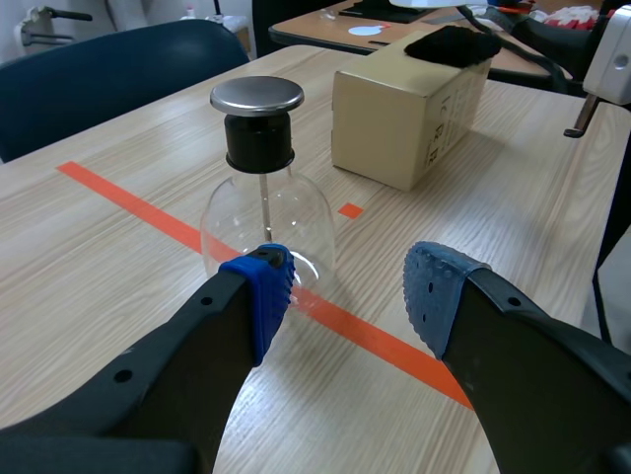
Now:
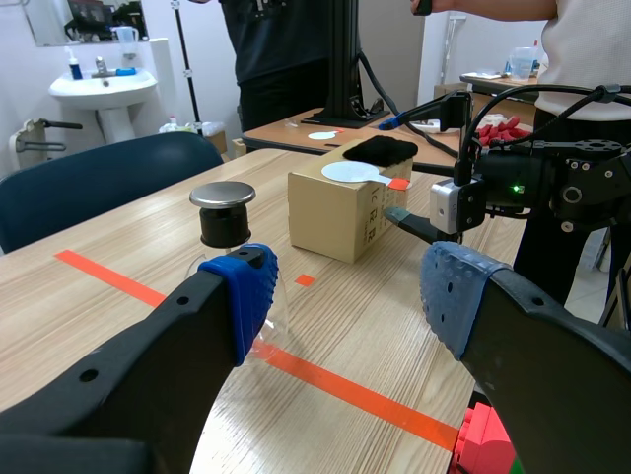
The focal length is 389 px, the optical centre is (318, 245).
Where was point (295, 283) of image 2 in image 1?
[339, 214]
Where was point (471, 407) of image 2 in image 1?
hidden
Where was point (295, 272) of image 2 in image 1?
[338, 199]
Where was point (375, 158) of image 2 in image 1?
[446, 56]
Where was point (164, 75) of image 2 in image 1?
out of view
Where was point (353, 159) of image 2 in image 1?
[417, 57]
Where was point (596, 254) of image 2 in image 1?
out of view
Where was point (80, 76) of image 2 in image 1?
out of view
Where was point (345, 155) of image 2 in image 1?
[407, 51]
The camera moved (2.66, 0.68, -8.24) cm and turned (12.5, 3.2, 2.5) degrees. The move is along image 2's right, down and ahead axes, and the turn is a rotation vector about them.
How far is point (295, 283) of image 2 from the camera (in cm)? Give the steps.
Same point in image 1: (339, 214)
Lens distortion: small
With the camera's turn undone = (339, 214) rotated by (-12.5, -3.2, -2.5) degrees = (318, 299)
Disparity in x = 318 - 295 = 23 px
Pixels from centre = 318 - 318 = 0 px
Depth = (focal length * move right - pixels from centre * move ahead) / disparity = (389 * 2.66 - 0 * (-8.24)) / 23 = (1034.74 - 0) / 23 = 1034.74 / 23 = 45.0 cm
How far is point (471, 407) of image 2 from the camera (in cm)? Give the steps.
Same point in image 1: hidden, so can't triangulate
Estimated depth ~ 30.4 cm
